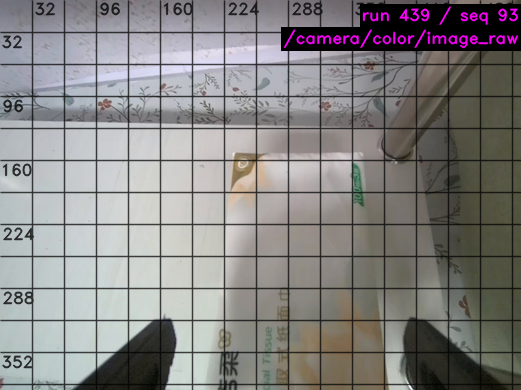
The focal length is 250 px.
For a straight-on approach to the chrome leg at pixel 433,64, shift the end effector nine centimetres to the right and nine centimetres up.
